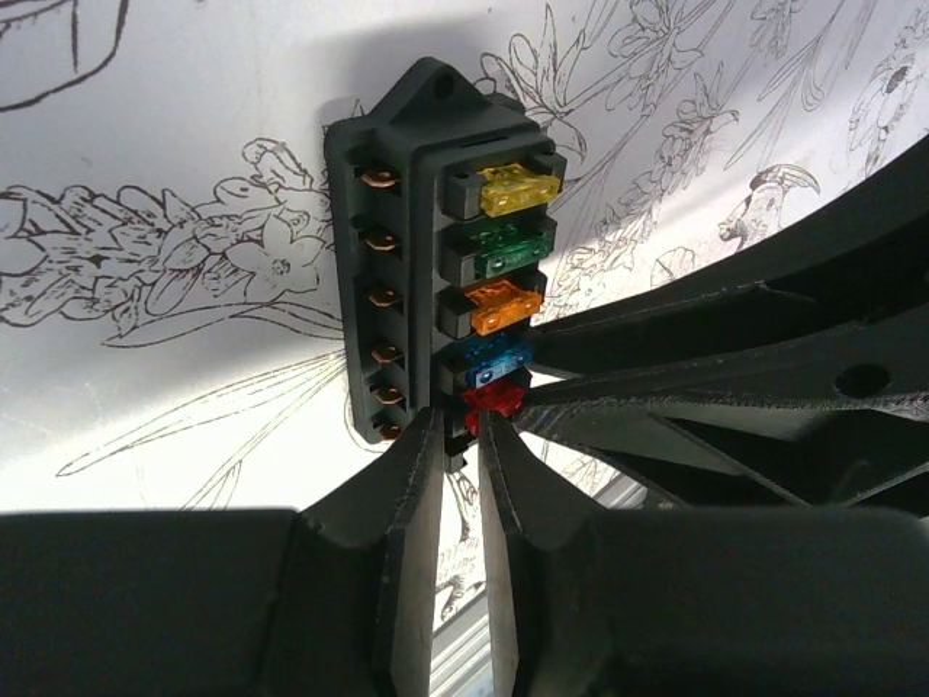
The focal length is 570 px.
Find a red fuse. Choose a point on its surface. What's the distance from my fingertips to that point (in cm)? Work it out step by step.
Where the fingertips would meet: pixel (441, 419), depth ≈ 15.0 cm
Red fuse: pixel (501, 395), depth ≈ 15.0 cm
Ahead = object depth - fingertip depth = 15.0 - 15.0 = 0.0 cm
Right of the fingertips ≈ 1.6 cm
Down from the fingertips ≈ -0.6 cm
Total distance = √(ahead² + right² + down²) = √(0.0² + 1.6² + (-0.6)²) = 1.7 cm
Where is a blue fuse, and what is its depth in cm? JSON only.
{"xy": [495, 355], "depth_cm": 14.3}
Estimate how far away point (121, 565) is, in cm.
3.2
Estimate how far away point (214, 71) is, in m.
0.101
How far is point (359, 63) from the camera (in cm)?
11.7
